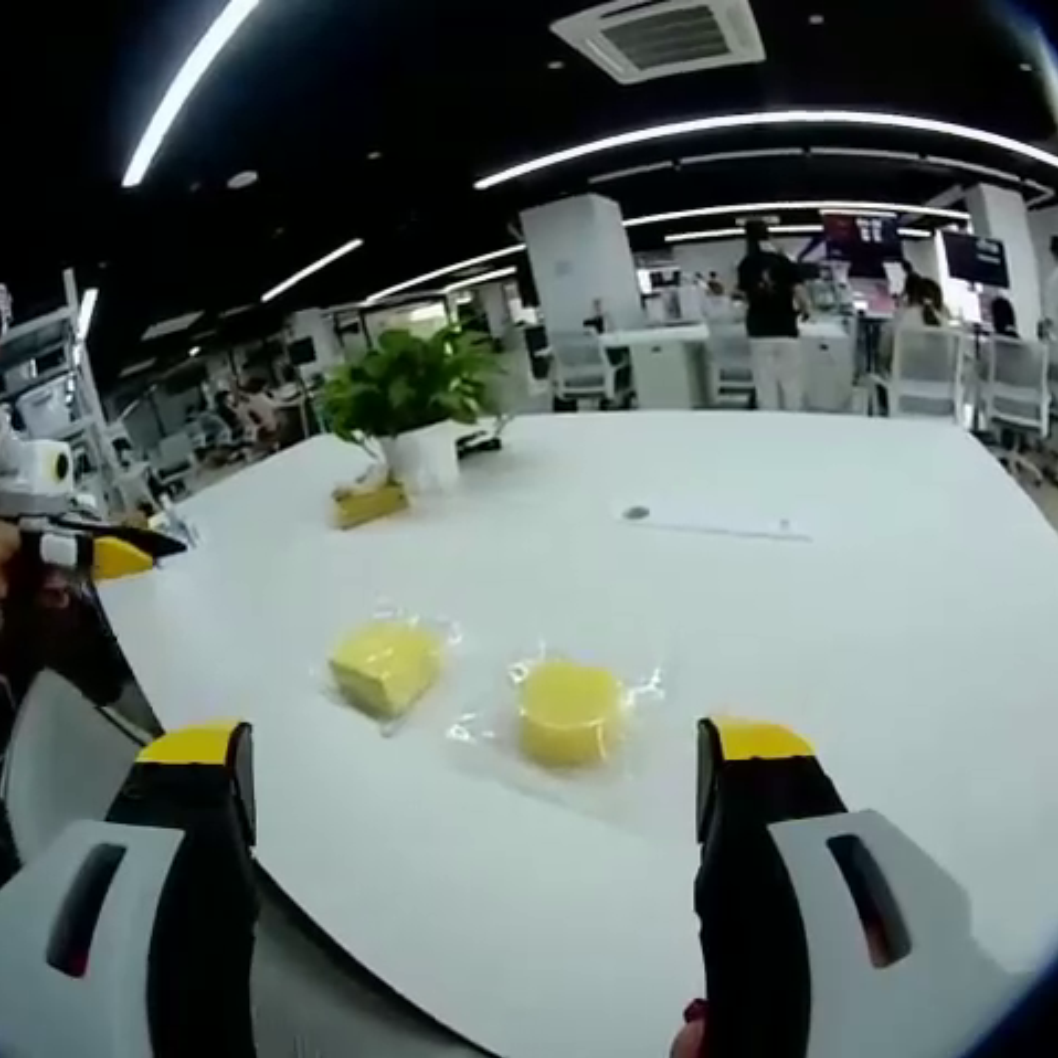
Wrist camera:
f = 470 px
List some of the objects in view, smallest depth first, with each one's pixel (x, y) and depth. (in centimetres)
- yellow round sponge: [570, 714]; 30.0 cm
- yellow square sponge: [383, 668]; 39.0 cm
- green potted plant: [403, 400]; 78.1 cm
- yellow box: [356, 509]; 83.2 cm
- office chair: [729, 369]; 269.7 cm
- office chair: [584, 369]; 343.7 cm

